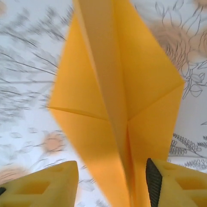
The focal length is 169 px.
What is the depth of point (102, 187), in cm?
11.7
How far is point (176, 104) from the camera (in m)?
0.120
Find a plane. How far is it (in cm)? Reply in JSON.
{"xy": [114, 86], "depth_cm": 11.1}
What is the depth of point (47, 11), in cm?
14.8
